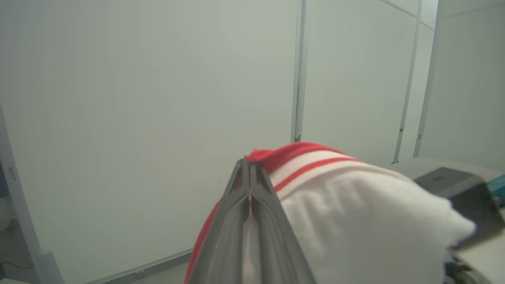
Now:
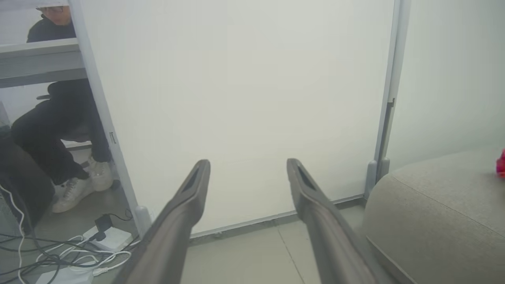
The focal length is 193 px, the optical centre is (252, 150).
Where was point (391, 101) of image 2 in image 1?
[297, 137]
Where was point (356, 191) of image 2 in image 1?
hidden
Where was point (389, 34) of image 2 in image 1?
[292, 85]
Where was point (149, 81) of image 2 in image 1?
[62, 114]
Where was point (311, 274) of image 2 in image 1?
out of view
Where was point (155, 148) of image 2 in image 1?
[64, 184]
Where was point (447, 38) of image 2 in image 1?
[335, 90]
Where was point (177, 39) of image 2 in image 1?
[97, 76]
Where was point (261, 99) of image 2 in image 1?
[184, 134]
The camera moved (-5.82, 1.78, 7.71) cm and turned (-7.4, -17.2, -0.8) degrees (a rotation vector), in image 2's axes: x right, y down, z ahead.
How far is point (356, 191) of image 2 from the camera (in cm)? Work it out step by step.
Match in image 1: hidden, so can't triangulate
Estimated depth ≈ 89.6 cm
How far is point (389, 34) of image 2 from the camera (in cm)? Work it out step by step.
Match in image 1: (292, 85)
Lens distortion: too large to triangulate
Estimated depth ≈ 66.9 cm
